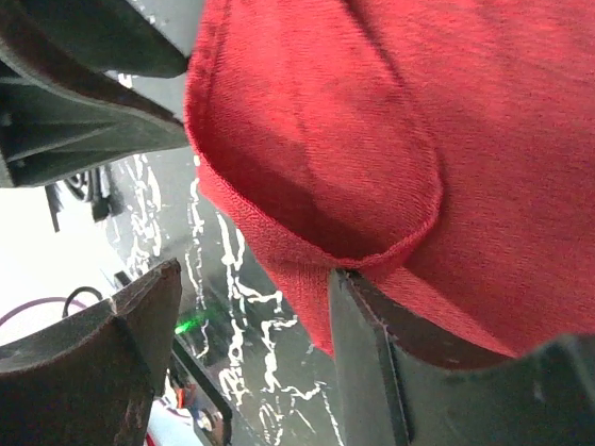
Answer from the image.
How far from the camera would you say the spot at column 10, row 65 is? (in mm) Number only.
125

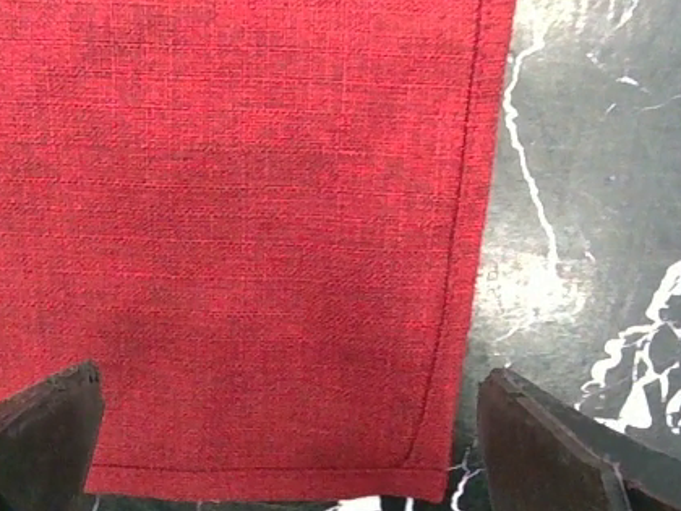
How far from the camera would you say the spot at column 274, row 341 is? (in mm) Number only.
198

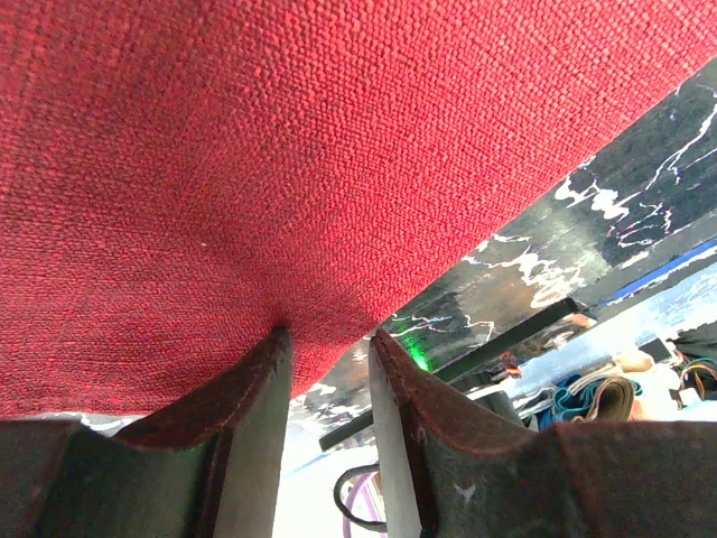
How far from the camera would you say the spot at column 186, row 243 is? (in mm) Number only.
94

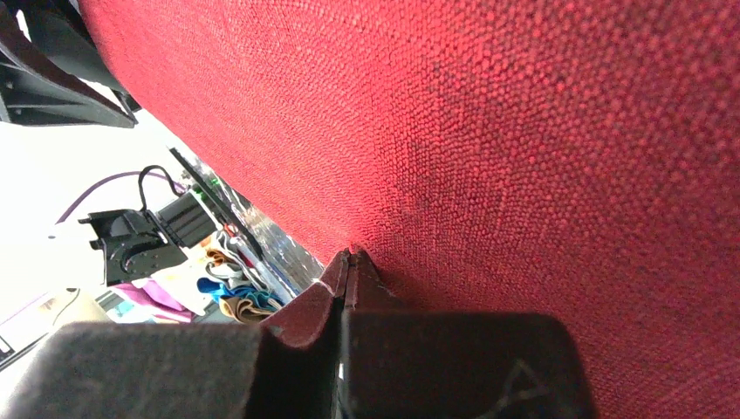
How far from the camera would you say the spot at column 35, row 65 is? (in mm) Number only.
244

